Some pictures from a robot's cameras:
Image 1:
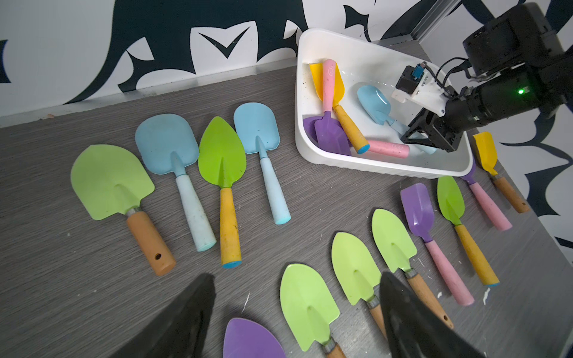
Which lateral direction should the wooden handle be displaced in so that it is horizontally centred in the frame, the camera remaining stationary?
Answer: right
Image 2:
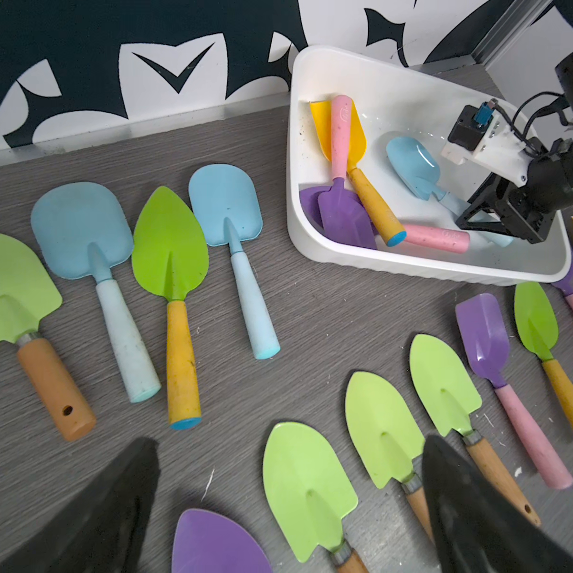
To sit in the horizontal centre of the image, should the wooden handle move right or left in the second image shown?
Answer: right
